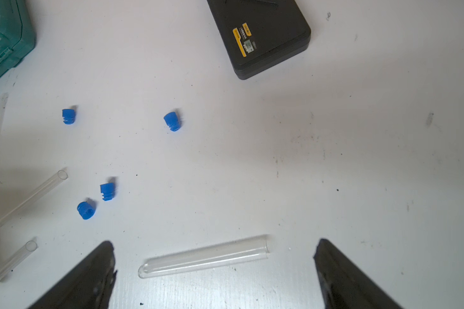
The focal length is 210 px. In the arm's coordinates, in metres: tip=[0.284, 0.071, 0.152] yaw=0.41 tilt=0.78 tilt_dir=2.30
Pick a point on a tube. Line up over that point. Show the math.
Tube: at (250, 249)
Spot straight below the gripper: (251, 219)
Gap right in the image ≈ -0.003 m
Gap up in the image ≈ -0.028 m
Image right, in the arm's axes = (cos(yaw), sin(yaw)) = (cos(0.41), sin(0.41)) = (0.917, 0.399)
Image up, in the arm's axes = (-sin(yaw), cos(yaw)) = (-0.399, 0.917)
Move = gap right × image right + gap up × image up = -0.003 × (0.917, 0.399) + (-0.028) × (-0.399, 0.917) = (0.008, -0.027) m
New position = tip + move = (0.284, 0.071) + (0.008, -0.027) = (0.292, 0.044) m
Length of the move = √(0.008² + (-0.027)²) = 0.028 m
Already lined up (within 0.02 m)? 0.028 ≥ 0.02, so no
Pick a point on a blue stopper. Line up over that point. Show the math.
Blue stopper: at (172, 119)
Spot straight below the gripper: (251, 219)
Gap right in the image ≈ -0.094 m
Gap up in the image ≈ 0.110 m
Image right, in the arm's axes = (cos(yaw), sin(yaw)) = (cos(0.41), sin(0.41)) = (0.917, 0.399)
Image up, in the arm's axes = (-sin(yaw), cos(yaw)) = (-0.399, 0.917)
Move = gap right × image right + gap up × image up = -0.094 × (0.917, 0.399) + 0.110 × (-0.399, 0.917) = (-0.130, 0.063) m
New position = tip + move = (0.284, 0.071) + (-0.130, 0.063) = (0.154, 0.134) m
Length of the move = √((-0.130)² + 0.063²) = 0.144 m
Already lined up (within 0.02 m)? 0.144 ≥ 0.02, so no
